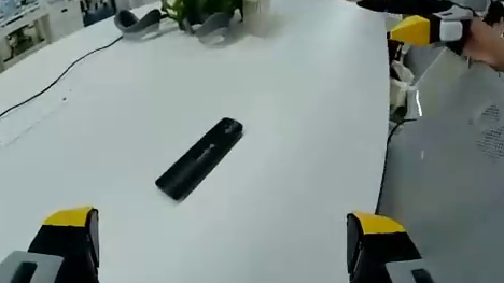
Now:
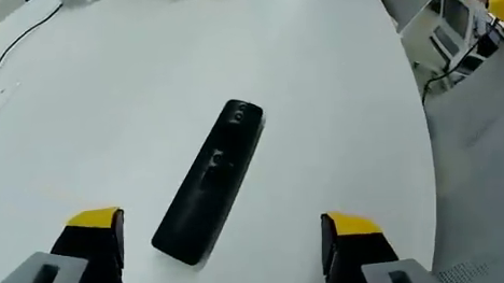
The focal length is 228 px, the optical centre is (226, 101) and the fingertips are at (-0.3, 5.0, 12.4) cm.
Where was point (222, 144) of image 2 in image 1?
[215, 141]
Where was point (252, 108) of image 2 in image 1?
[237, 124]
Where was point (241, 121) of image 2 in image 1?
[228, 131]
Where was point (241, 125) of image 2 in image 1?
[227, 133]
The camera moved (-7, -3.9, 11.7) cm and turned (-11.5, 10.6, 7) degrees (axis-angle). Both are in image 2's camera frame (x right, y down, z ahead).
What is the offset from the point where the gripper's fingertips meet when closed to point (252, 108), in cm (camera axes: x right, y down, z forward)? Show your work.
Match in image 1: (237, 124)
Lens distortion: small
Without the rotation = (237, 124) rotated by (11.5, -10.6, -7) degrees = (195, 79)
Disparity in x = 195 − 252 = -57 px
Pixels from centre = 195 − 226 = -31 px
Depth = (focal length × move right − pixels from centre × move ahead) / disparity = (228 × (-7) − (-31) × 11.7) / (-57) = (-1596 − (-362.7)) / (-57) = -1233.3 / (-57) = 21.6 cm
Right of the camera = (x − centre x) × depth / focal length = (252 − 226) × 21.6 / 228 = 2.5 cm
Down from the camera = (y − centre y) × depth / focal length = (108 − 101) × 21.6 / 228 = 0.7 cm
Offset = (right, down, depth) − fingertips = (2.5, 0.7, 21.6) − (-0.3, 5.0, 12.4) = (2.8, -4.3, 9.2) cm
Between the fingers? no
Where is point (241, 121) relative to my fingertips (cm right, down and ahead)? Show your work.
Match in image 1: (228, 131)
Lens distortion: small
Without the rotation = (228, 131) rotated by (11.5, -10.6, -7) degrees = (186, 87)
Disparity in x = 186 − 241 = -55 px
Pixels from centre = 186 − 226 = -40 px
Depth = (focal length × move right − pixels from centre × move ahead) / disparity = (228 × (-7) − (-40) × 11.7) / (-55) = (-1596 − (-468)) / (-55) = -1128 / (-55) = 20.5 cm
Right of the camera = (x − centre x) × depth / focal length = (241 − 226) × 20.5 / 228 = 1.3 cm
Down from the camera = (y − centre y) × depth / focal length = (121 − 101) × 20.5 / 228 = 1.8 cm
Offset = (right, down, depth) − fingertips = (1.3, 1.8, 20.5) − (-0.3, 5.0, 12.4) = (1.6, -3.2, 8.1) cm
Between the fingers? no
